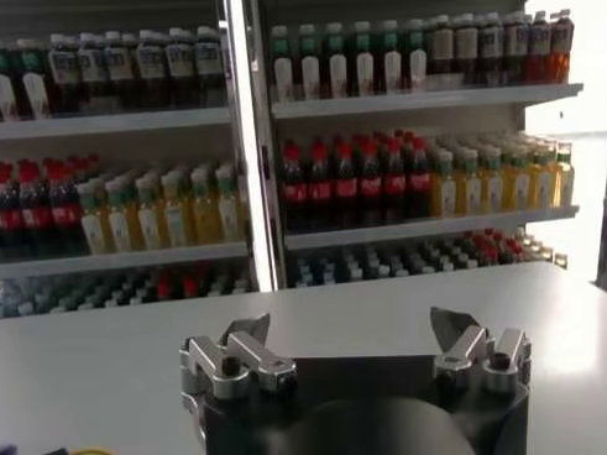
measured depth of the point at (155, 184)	116.8 centimetres
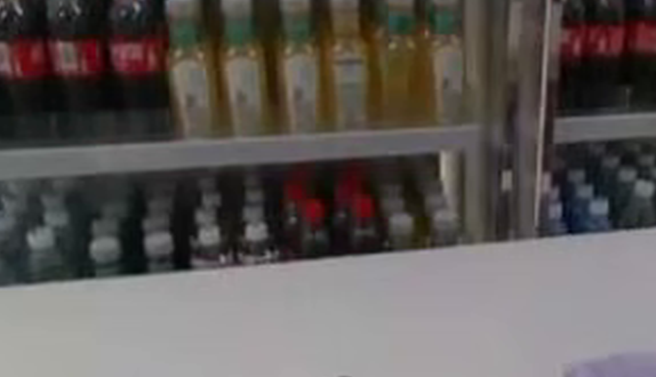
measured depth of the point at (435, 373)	46.3 centimetres
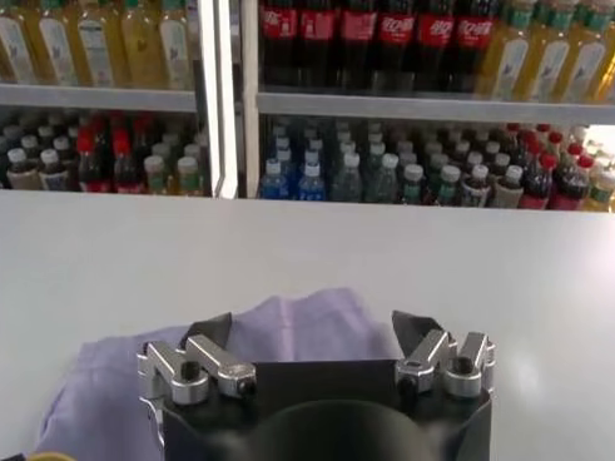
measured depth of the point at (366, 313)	23.6 centimetres
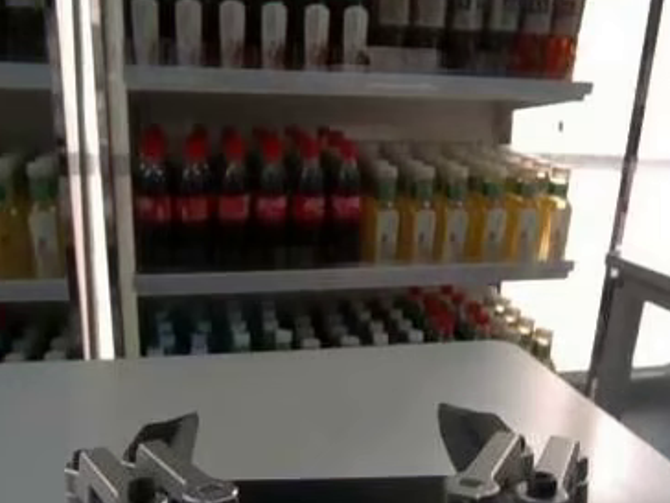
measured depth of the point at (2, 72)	98.4 centimetres
